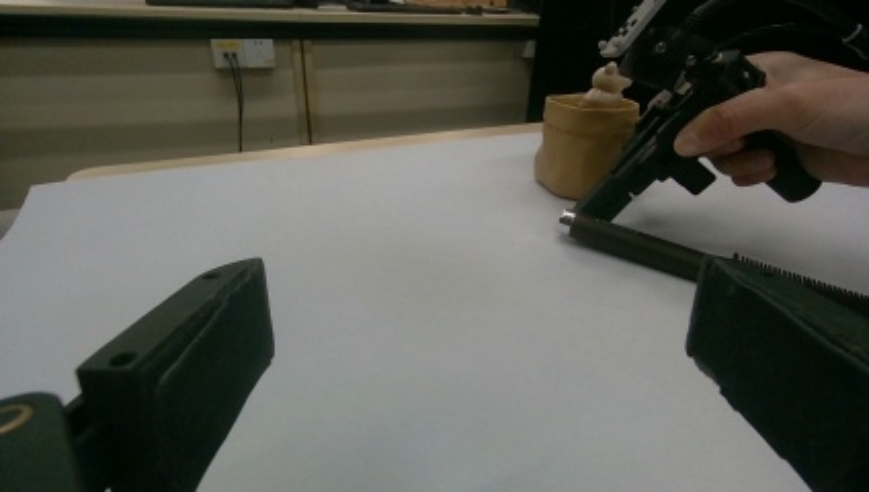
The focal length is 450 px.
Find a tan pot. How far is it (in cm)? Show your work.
Location: (587, 132)
Endpoints: (575, 197), (592, 109)
Apparent span = √((592 - 575)² + (197 - 109)²) = 90 px
True span ≈ 7.3 cm
Depth = focal length × true span / apparent span = 450 × 7.3 / 90 = 36.5 cm
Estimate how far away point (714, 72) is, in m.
0.26
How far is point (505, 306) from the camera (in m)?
0.25
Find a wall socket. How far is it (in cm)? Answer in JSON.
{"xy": [251, 50], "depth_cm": 129.6}
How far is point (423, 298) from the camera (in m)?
0.25
